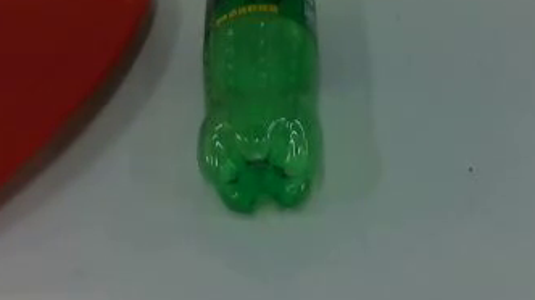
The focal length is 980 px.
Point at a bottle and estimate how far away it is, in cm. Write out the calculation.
Location: (260, 128)
Edges: (203, 53), (316, 53)
Span in the image = 316 − 203 = 113 px
True span ≈ 6.0 cm
Depth = focal length × true span ÷ span in the image = 980 × 6.0 ÷ 113 = 52.0 cm
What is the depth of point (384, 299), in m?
0.48
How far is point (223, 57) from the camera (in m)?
0.52
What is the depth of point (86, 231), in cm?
50.6
